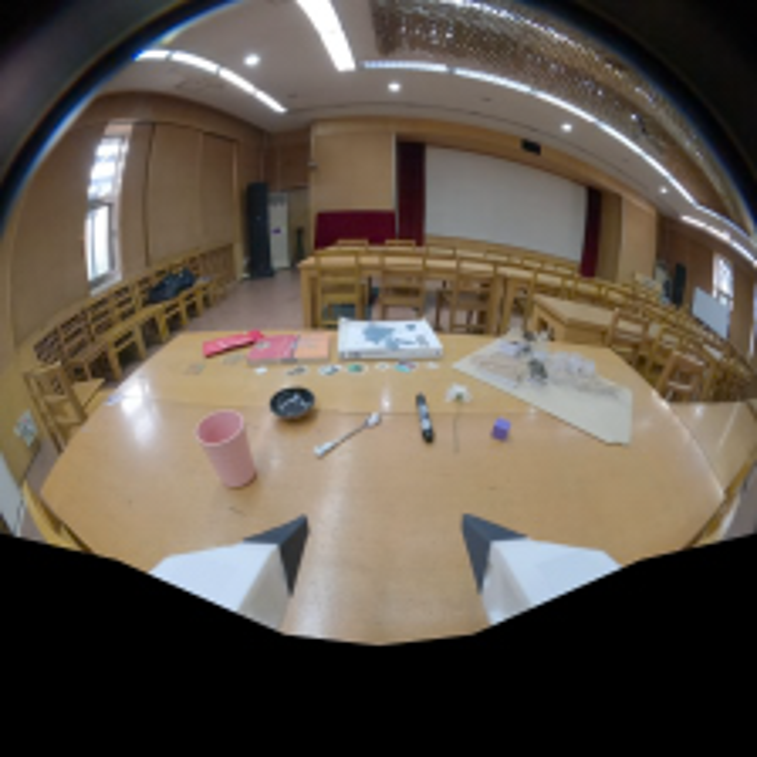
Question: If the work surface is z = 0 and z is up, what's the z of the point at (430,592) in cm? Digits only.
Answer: 0.0

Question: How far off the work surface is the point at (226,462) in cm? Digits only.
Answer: 6.1

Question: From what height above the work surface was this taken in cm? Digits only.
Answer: 35.9

